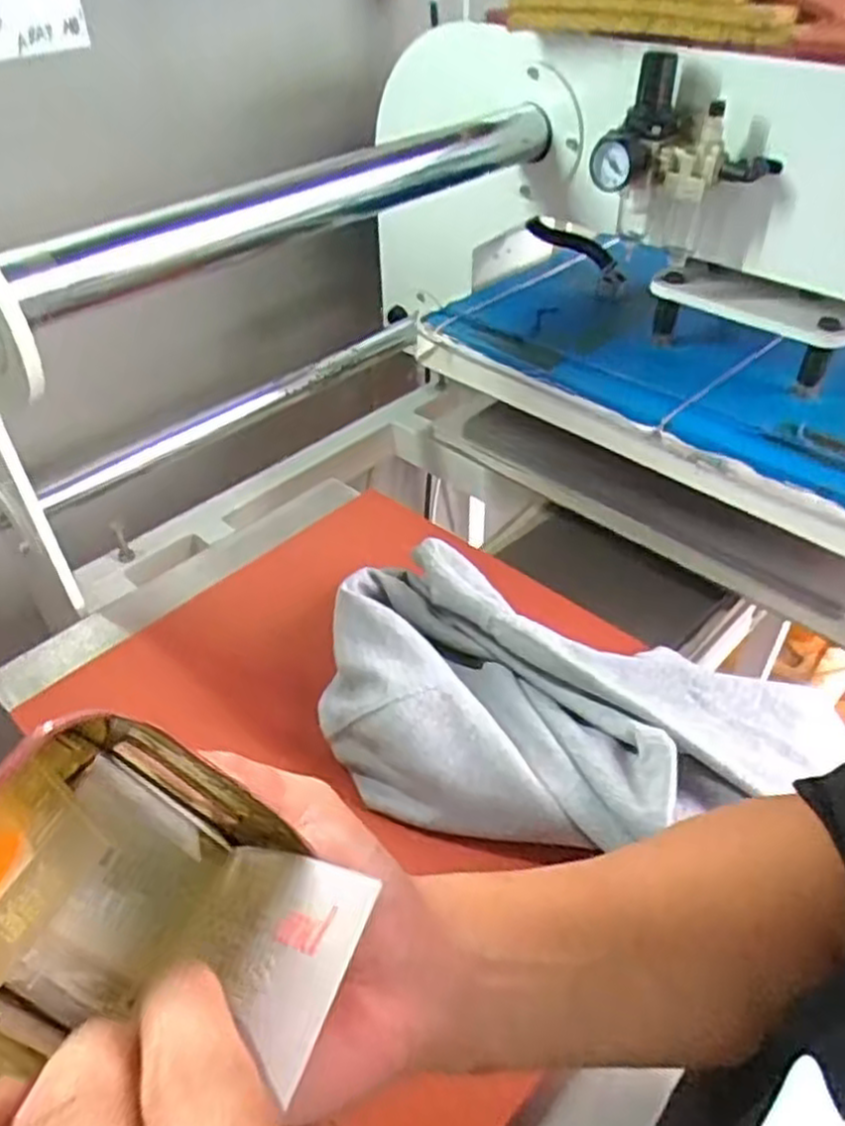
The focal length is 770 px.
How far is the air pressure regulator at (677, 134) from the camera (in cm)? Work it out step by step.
Opposite edges: (588, 165), (783, 165)
Physical span ≈ 15.6 cm
Span in pixels = 783 − 588 = 195 px
Depth = focal length × physical span ÷ span in pixels = 770 × 15.6 ÷ 195 = 61.6 cm
